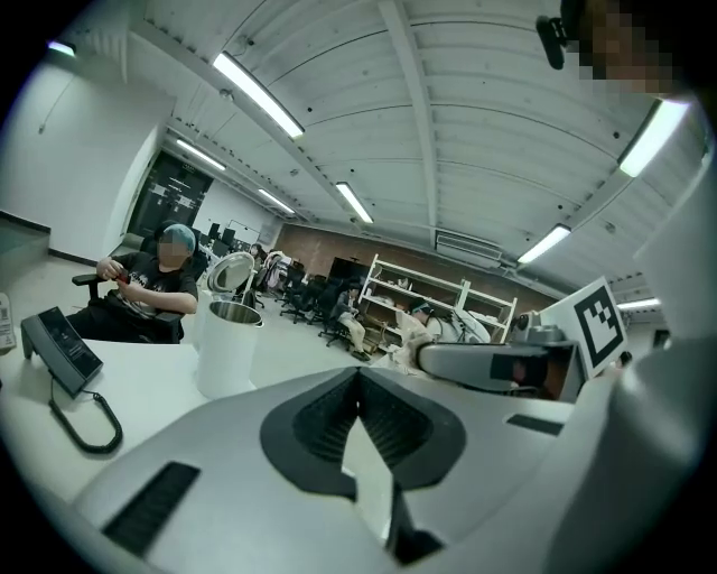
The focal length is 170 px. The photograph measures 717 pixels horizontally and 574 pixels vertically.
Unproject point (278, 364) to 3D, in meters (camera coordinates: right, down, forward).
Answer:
(-0.920, 0.925, 1.778)

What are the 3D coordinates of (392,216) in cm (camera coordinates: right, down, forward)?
(79.9, -155.0, 356.4)

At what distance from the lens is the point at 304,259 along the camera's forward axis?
15.718ft

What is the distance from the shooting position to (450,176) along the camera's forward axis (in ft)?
5.890

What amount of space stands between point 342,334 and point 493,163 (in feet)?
10.994

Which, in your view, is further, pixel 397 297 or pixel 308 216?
pixel 308 216

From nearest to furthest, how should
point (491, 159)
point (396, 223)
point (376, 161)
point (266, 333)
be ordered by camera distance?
point (491, 159) < point (376, 161) < point (266, 333) < point (396, 223)

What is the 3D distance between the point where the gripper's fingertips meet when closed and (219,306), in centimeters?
43.5

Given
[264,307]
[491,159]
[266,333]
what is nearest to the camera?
[491,159]

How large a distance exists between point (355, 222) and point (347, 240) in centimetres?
72.7

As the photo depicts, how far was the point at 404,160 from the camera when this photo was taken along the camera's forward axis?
1.868m

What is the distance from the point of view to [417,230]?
3687 millimetres

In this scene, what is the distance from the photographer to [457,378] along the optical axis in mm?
108

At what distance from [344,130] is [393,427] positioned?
256.9cm

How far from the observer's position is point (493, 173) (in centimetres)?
140.3

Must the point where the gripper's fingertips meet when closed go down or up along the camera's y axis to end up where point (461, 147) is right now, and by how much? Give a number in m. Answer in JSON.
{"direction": "up", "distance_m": 1.529}

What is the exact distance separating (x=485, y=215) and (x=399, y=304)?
97.25 inches

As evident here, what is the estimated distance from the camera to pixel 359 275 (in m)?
4.123

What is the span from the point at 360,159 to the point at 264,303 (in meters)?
3.499

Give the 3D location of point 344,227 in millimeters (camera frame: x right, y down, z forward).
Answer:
(-329, -1590, 4366)

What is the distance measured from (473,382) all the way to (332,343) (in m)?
3.171

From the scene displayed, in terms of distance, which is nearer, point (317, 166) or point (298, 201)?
point (317, 166)

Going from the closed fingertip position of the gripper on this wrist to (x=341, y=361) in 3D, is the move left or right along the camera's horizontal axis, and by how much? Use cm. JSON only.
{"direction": "left", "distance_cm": 25.2}

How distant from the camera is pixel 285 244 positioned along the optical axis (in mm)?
5147

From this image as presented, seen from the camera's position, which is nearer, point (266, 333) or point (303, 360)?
point (303, 360)

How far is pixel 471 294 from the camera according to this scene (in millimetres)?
3262

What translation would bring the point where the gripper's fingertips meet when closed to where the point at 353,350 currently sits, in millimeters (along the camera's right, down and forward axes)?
(-68, 1095, 2804)
